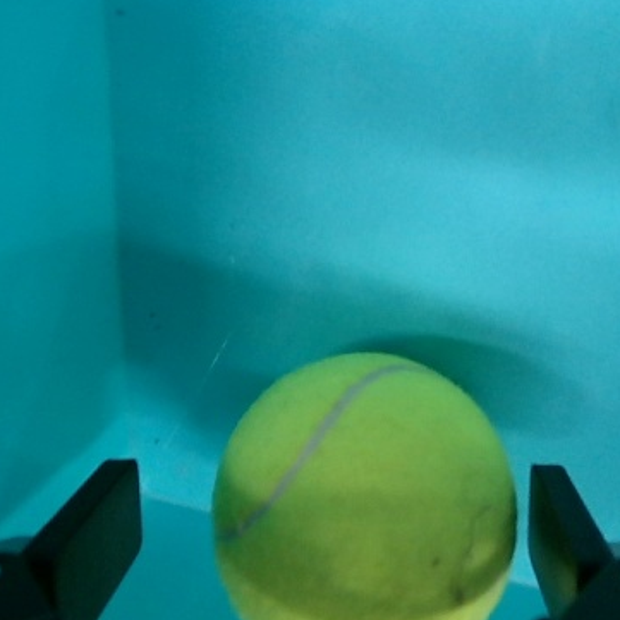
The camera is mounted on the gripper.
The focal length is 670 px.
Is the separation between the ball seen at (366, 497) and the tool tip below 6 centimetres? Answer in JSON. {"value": true}
